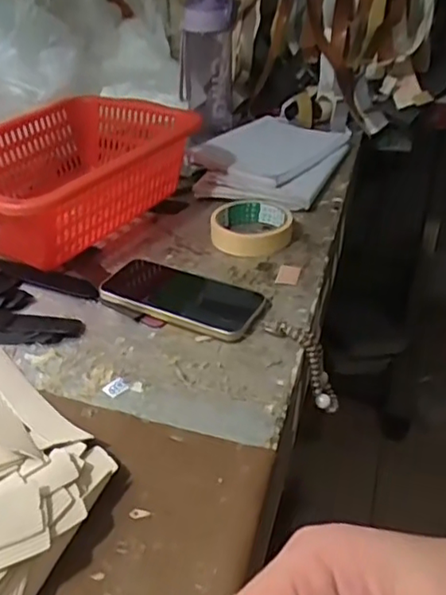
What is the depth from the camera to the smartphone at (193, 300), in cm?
60.3
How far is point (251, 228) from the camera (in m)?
0.698
